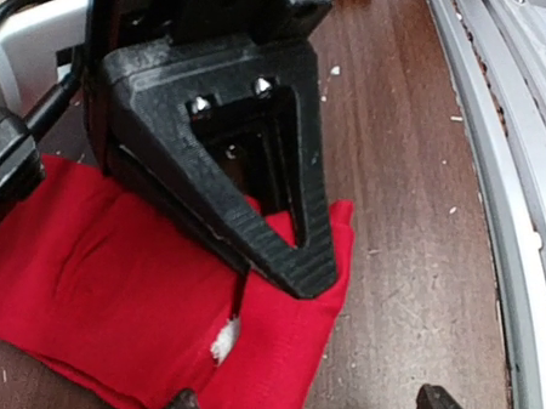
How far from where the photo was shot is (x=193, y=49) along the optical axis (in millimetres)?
105

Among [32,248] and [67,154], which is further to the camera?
[67,154]

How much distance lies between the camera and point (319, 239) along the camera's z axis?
4.77 inches

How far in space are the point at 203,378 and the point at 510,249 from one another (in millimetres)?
126

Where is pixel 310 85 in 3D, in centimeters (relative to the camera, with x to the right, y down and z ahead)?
(1.1, -3.7, 12.2)

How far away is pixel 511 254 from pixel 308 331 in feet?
0.30

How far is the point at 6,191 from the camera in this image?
9.2 centimetres

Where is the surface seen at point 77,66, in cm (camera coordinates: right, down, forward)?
(-6.0, -4.2, 11.0)

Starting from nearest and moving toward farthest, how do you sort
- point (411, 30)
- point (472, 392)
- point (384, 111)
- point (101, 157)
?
point (472, 392)
point (101, 157)
point (384, 111)
point (411, 30)

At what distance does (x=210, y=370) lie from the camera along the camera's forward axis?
11.4 centimetres

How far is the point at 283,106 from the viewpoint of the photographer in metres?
0.12

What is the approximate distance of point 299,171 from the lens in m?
0.12

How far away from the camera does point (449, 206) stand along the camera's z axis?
158 millimetres

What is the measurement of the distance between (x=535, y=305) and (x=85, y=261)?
16.9 cm

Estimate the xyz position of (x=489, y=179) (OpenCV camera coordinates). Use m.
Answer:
(0.098, -0.011, 0.166)

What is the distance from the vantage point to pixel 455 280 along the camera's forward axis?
0.455 ft

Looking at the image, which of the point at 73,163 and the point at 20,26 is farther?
the point at 73,163

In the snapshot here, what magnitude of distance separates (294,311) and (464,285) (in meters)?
0.07

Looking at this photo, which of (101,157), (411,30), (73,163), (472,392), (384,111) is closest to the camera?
(472,392)

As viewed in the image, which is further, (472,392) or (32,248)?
(32,248)

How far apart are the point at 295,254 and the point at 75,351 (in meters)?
0.08

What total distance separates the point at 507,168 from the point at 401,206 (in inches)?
2.40

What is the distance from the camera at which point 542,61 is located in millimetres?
217
